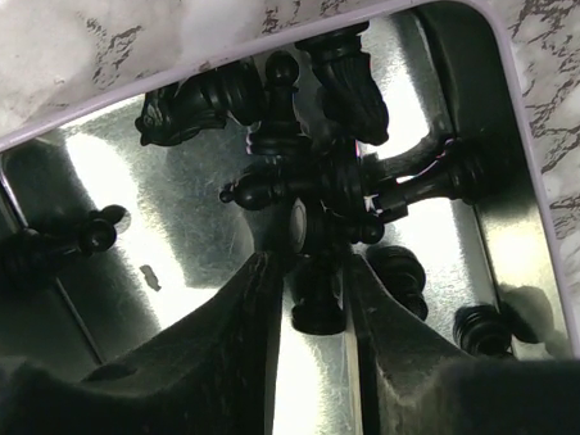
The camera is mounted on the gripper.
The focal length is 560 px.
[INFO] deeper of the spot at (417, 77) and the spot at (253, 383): The spot at (417, 77)
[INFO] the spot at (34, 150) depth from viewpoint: 0.143 metres
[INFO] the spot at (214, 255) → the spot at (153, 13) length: 0.065 metres
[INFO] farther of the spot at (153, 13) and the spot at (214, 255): The spot at (214, 255)
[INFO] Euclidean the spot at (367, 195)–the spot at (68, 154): 0.076 metres
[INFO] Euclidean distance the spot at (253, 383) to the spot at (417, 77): 0.089 metres
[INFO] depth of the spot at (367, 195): 0.139 metres
